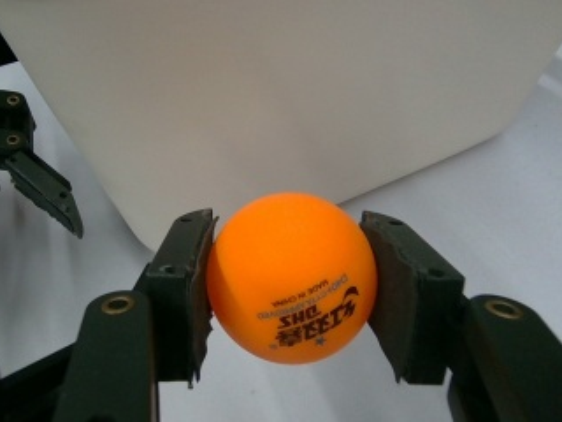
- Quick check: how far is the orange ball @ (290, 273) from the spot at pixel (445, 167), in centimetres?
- About 20.8 cm.
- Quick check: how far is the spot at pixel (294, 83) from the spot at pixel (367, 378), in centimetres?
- About 12.9 cm.
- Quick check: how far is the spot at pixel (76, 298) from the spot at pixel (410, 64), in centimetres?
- About 19.8 cm.
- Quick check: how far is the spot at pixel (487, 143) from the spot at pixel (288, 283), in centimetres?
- About 23.7 cm.
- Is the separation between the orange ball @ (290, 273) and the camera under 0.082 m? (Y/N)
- Y.
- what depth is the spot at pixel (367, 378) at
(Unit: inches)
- About 6.7 in.
